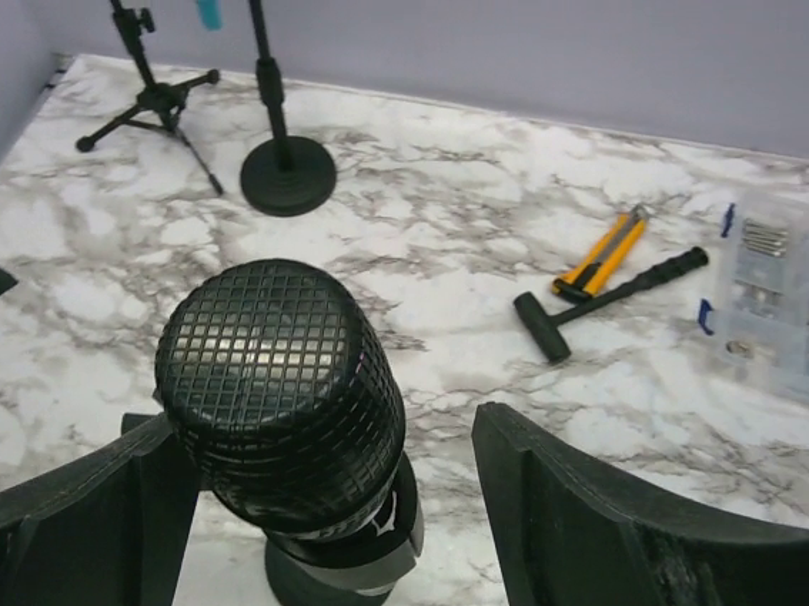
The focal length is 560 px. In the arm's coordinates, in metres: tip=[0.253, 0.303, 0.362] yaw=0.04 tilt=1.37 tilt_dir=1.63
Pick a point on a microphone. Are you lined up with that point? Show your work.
Microphone: at (277, 391)
Going straight down, the gripper lands at: (339, 419)
Error right in the picture ≈ -0.003 m
Error up in the picture ≈ -0.019 m, after correcting for the viewing angle (in raw pixels, the point is above the landing spot)
Picture right, in the arm's axes = (cos(yaw), sin(yaw)) = (cos(0.04), sin(0.04)) = (0.999, 0.040)
Picture up, in the arm's axes = (-sin(yaw), cos(yaw)) = (-0.040, 0.999)
Move = error right * picture right + error up * picture up = -0.003 * (0.999, 0.040) + (-0.019) * (-0.040, 0.999) = (-0.002, -0.019) m
Goal = tip + move = (0.253, 0.303) + (-0.002, -0.019) = (0.251, 0.284) m
Distance to move = sqrt((-0.002)^2 + (-0.019)^2) = 0.019 m
Lined up (within 0.02 m)? 0.019 < 0.02, so yes
